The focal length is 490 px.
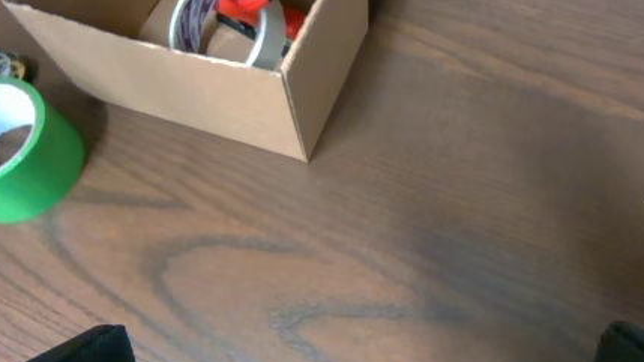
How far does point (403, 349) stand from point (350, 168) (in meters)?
0.13

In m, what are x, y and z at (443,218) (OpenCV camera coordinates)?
(0.082, 0.025, 0.322)

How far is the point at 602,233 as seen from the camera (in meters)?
0.30

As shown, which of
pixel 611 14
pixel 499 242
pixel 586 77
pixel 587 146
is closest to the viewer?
pixel 499 242

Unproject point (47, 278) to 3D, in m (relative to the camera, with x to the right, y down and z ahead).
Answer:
(-0.180, 0.064, 0.333)

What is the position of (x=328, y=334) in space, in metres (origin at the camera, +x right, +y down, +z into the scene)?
(0.004, 0.093, 0.297)

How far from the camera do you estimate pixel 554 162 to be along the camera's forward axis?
0.33 metres

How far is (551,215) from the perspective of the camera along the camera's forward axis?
0.32m

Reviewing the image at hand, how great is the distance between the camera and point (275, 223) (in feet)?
1.09

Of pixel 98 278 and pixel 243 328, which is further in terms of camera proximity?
pixel 98 278

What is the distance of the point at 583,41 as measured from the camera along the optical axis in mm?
377

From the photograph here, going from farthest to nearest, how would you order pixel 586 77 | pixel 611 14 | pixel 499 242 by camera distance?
pixel 611 14 > pixel 586 77 > pixel 499 242

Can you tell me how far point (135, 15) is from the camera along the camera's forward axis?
416 millimetres

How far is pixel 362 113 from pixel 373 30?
8.3 cm

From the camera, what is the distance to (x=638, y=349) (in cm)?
7.7

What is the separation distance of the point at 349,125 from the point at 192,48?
132 mm

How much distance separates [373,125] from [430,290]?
0.13 metres

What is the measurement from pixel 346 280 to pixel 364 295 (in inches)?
0.59

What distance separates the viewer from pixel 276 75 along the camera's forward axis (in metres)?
0.26

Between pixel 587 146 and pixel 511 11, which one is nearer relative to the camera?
pixel 587 146

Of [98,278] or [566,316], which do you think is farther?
[98,278]

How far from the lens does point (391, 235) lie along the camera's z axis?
32.1 cm

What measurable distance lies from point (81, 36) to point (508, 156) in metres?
0.29
